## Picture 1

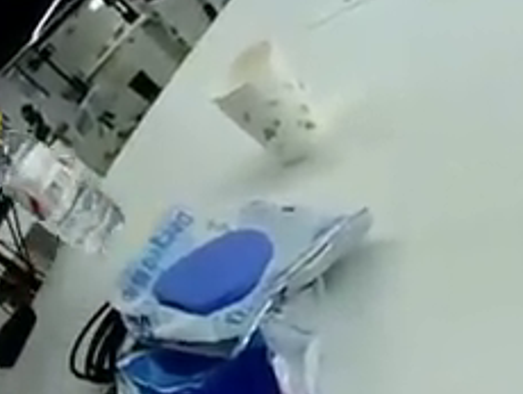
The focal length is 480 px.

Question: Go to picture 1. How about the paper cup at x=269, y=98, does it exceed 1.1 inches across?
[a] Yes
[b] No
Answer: a

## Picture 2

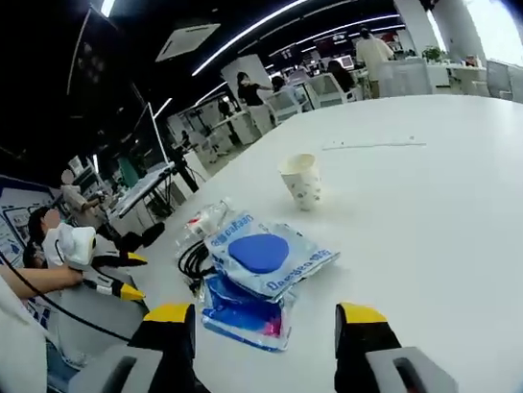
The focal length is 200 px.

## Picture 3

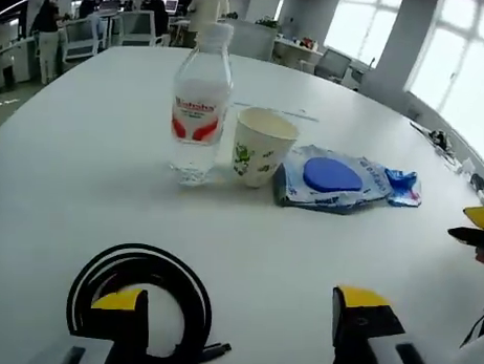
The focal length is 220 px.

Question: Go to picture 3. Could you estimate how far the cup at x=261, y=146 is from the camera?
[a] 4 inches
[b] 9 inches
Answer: b

